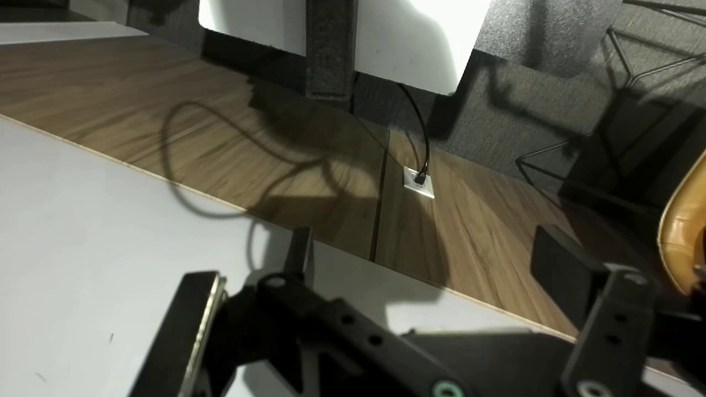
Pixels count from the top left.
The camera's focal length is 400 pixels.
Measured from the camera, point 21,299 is 395 mm away.
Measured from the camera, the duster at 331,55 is 414 mm away.
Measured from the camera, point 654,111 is 1388 mm away.
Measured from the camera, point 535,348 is 91 mm away.
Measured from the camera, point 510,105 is 1416 mm away.
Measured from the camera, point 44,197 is 532 mm away.
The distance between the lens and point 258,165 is 826 mm.
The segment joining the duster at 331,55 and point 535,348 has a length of 375 mm.
